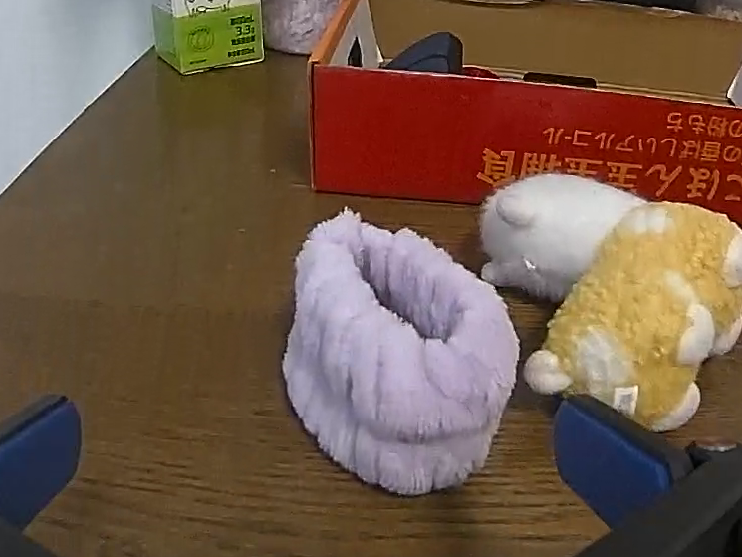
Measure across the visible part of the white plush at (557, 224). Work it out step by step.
Actual span: about 5.2 cm
Endpoints: (538, 297), (571, 176)
Span in the image = sqrt((571 - 538)^2 + (297 - 176)^2) = 125 px
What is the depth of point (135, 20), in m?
0.734
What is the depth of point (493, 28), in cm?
55.2
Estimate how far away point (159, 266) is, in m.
0.335
